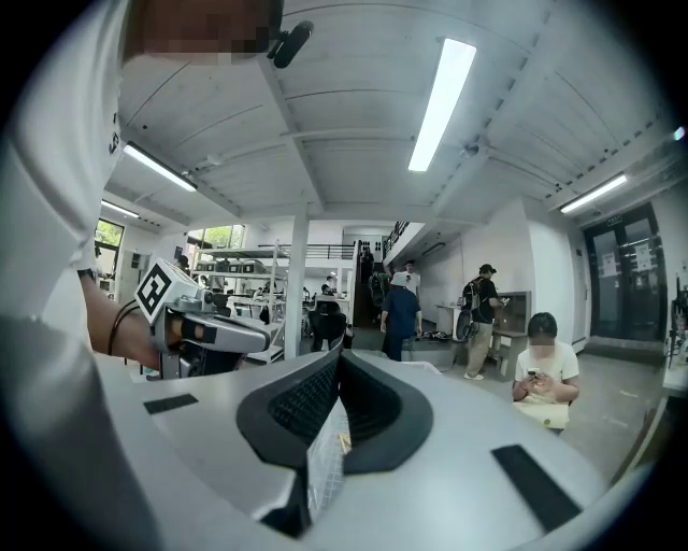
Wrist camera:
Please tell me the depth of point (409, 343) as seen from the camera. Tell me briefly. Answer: 279 cm.
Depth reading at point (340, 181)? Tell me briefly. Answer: Depth: 223 cm.
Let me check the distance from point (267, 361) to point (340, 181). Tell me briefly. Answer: ~292 cm
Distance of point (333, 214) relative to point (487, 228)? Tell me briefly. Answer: 296 cm
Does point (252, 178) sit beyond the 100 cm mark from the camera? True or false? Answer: true
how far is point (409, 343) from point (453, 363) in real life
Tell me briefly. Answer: It's about 87 cm.
